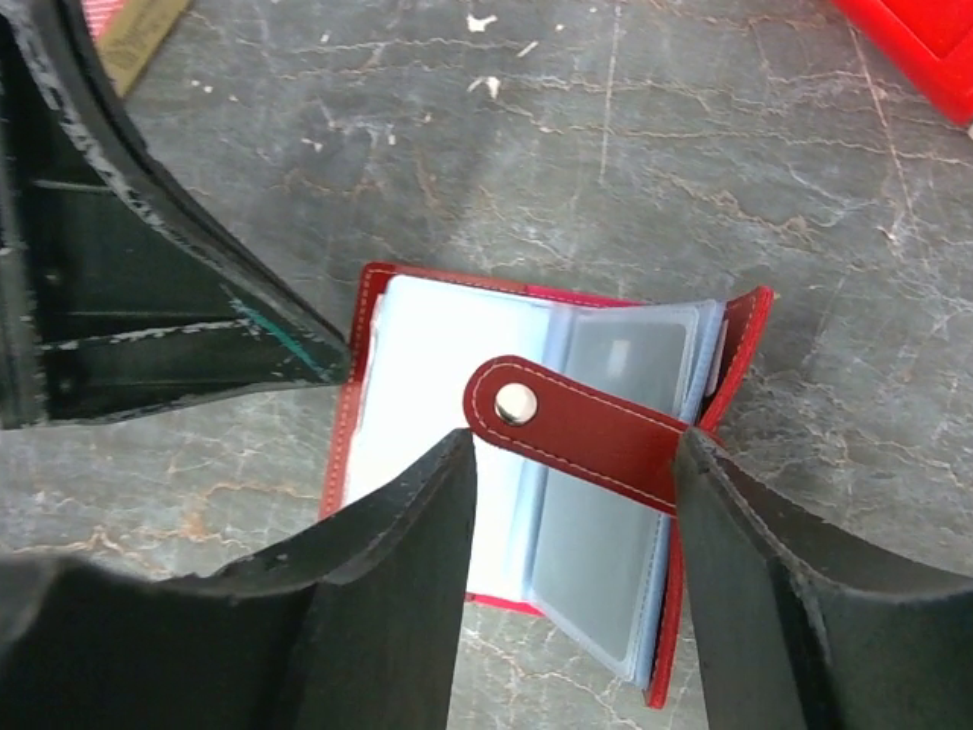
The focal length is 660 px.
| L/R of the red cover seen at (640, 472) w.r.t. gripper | right |
